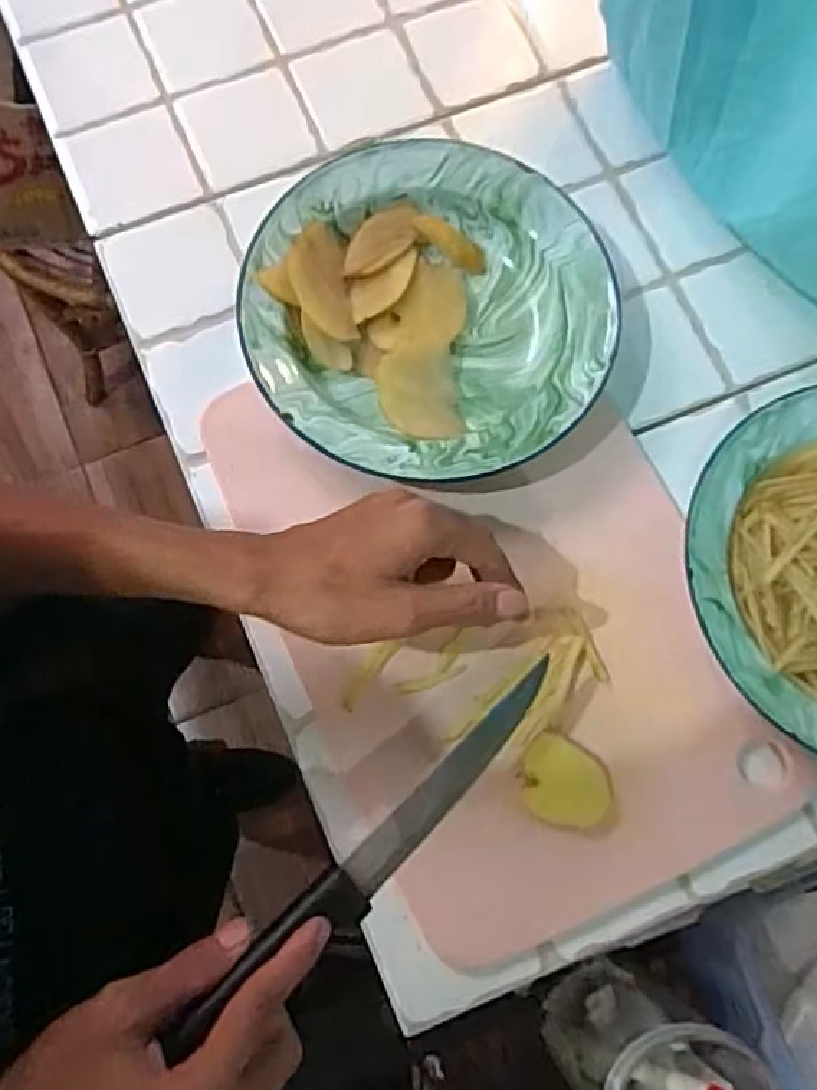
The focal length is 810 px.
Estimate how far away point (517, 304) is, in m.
0.470
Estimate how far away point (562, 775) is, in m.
0.431
